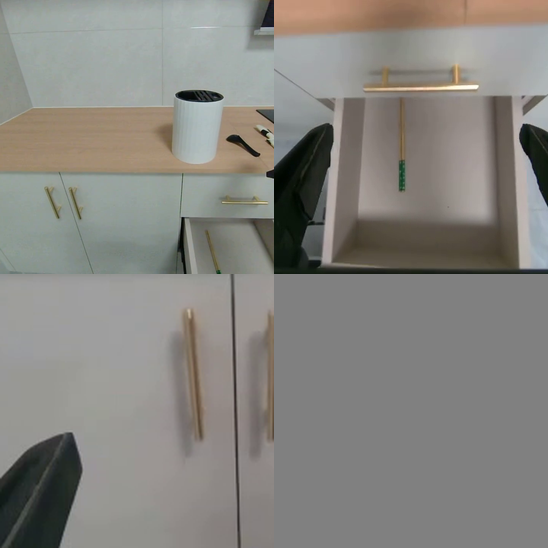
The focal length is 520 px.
As far as I can tell, the surface at (91, 533) is 675 millimetres from the camera.
A straight line from the surface at (91, 533) to the surface at (233, 357) would be 307 millimetres long.
Depth-wise, of the surface at (97, 431) and the surface at (257, 360), the nearer is the surface at (257, 360).
In camera coordinates, the surface at (189, 374) has a depth of 487 millimetres.
The distance from the surface at (71, 344) to the surface at (266, 444) is 223 millimetres.
The vector from the surface at (257, 360) to the surface at (189, 374) has a length of 71 millimetres.
